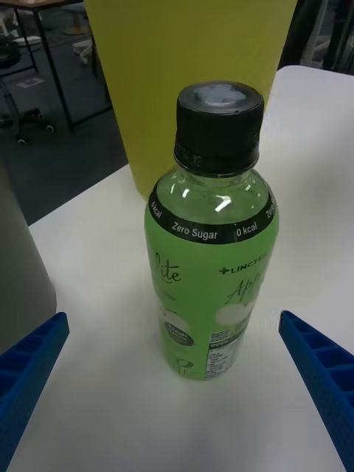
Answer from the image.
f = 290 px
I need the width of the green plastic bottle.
0.058 m
